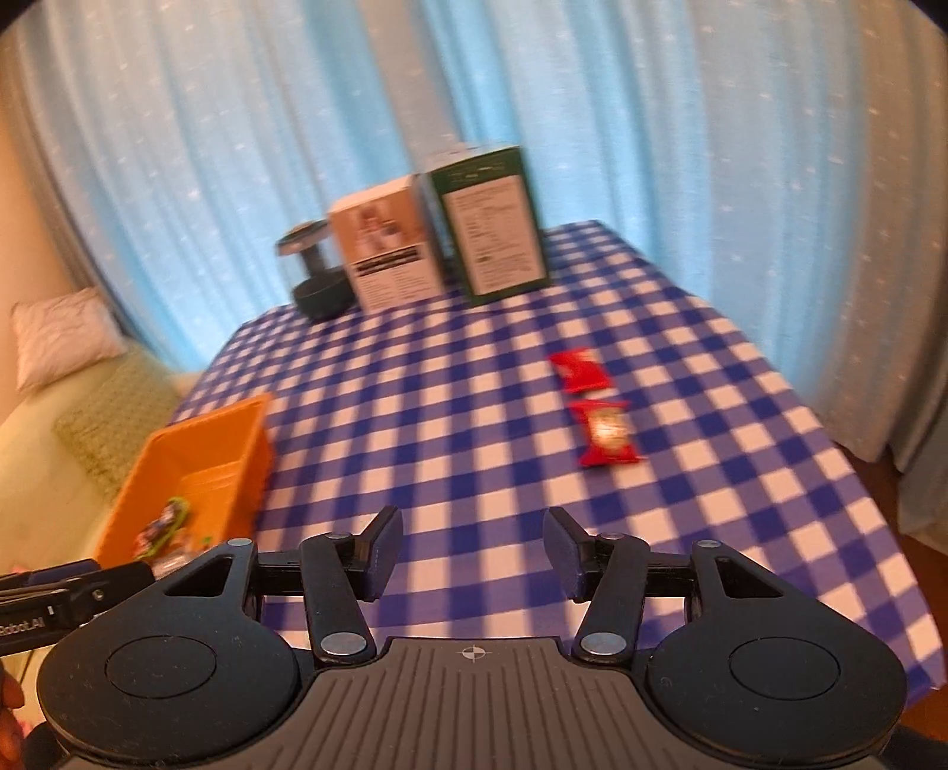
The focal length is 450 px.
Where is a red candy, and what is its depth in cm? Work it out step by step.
Pixel: (607, 423)
Opposite edges: (598, 400), (610, 464)
Span in the image = sqrt((610 - 598)**2 + (464 - 400)**2) = 65 px
Actual span ~ 5.4 cm
Distance = focal length * actual span / span in the image = 450 * 5.4 / 65 = 37.4 cm
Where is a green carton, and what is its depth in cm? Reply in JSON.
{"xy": [481, 191], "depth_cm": 52.4}
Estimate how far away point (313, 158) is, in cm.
82.8
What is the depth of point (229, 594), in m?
0.065
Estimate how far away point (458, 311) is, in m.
0.627
